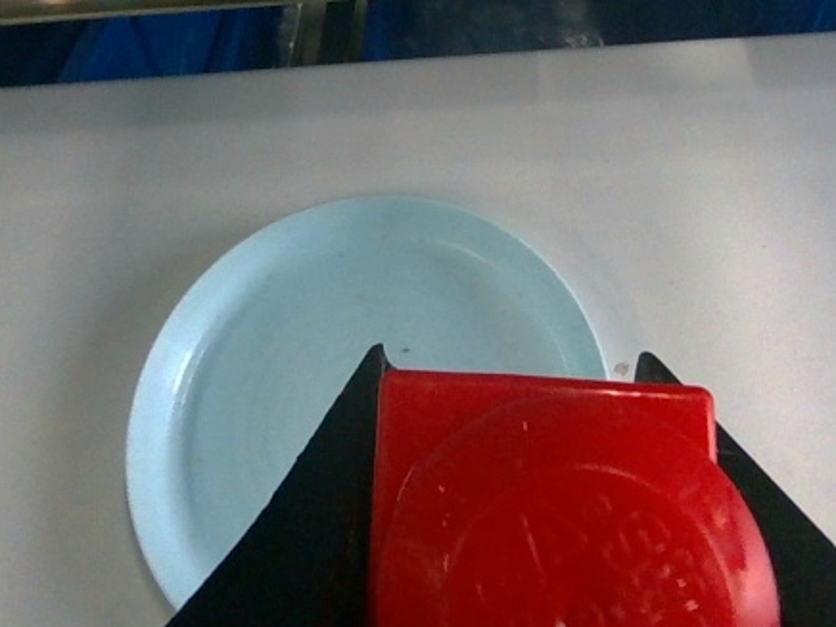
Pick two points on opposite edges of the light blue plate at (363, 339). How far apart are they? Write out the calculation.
Actual size ≈ 18.0 cm
Edges: (126, 468), (529, 250)
Apparent size = √((529 − 126)² + (468 − 250)²) = 458 px
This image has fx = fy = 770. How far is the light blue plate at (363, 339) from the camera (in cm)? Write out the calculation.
Depth = focal length × actual size / apparent size = 770 × 18.0 / 458 = 30.3 cm
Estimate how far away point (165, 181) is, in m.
0.379
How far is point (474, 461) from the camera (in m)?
0.067
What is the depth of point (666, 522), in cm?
6.2
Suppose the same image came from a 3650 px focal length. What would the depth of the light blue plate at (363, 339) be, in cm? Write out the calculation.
Depth = focal length × actual size / apparent size = 3650 × 18.0 / 458 = 143.4 cm
